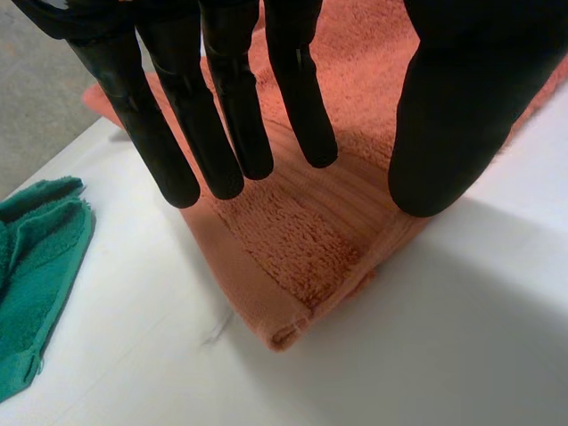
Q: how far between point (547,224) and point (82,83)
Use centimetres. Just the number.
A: 64.1
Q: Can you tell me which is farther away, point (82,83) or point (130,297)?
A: point (82,83)
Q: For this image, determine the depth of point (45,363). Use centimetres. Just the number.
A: 17.1
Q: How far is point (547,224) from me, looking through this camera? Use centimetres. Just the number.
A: 10.3
